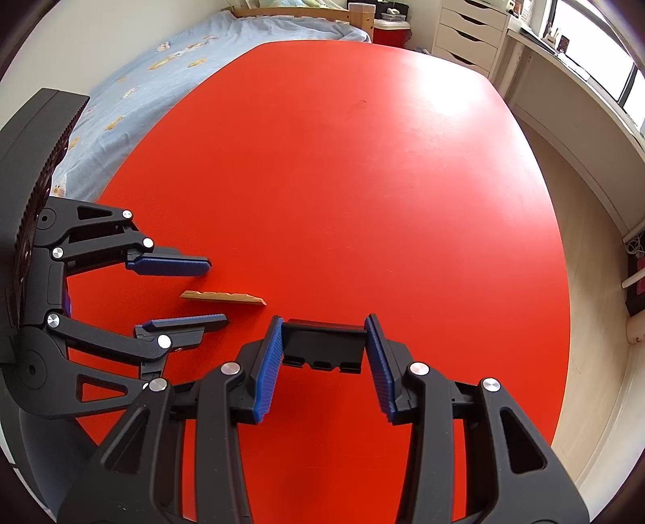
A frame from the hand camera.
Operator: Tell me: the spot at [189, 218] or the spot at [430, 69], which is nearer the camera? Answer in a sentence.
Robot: Of the spot at [189, 218] and the spot at [430, 69], the one in front from the camera's view is the spot at [189, 218].
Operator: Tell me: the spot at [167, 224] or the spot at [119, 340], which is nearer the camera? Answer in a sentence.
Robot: Of the spot at [167, 224] and the spot at [119, 340], the one in front from the camera's view is the spot at [119, 340].
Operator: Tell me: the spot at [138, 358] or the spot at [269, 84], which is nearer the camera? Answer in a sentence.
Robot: Of the spot at [138, 358] and the spot at [269, 84], the one in front from the camera's view is the spot at [138, 358].
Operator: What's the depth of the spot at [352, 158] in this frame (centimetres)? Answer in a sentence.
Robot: The z-distance from the camera to the spot at [352, 158] is 20.5 cm.
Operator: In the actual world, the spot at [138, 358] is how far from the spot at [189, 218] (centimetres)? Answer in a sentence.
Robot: The distance from the spot at [138, 358] to the spot at [189, 218] is 13.0 cm.
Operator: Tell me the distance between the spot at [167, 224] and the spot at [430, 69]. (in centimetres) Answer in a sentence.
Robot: In the real scene, the spot at [167, 224] and the spot at [430, 69] are separated by 46.0 cm, point to point.
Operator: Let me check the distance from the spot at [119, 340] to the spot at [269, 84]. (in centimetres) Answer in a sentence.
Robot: A straight line from the spot at [119, 340] to the spot at [269, 84] would be 34.8 cm long.
